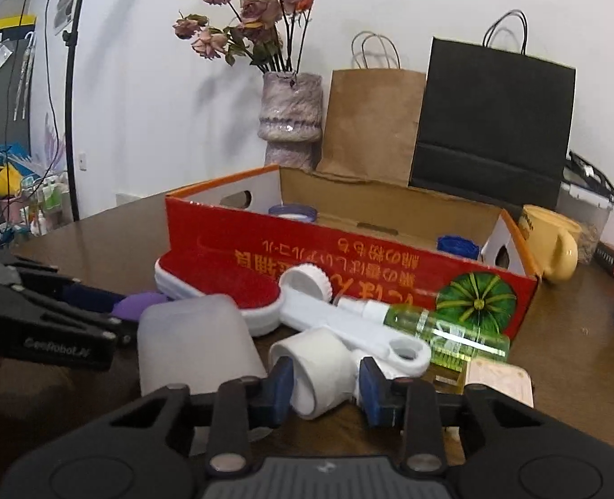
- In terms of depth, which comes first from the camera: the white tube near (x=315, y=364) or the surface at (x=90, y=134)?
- the white tube near (x=315, y=364)
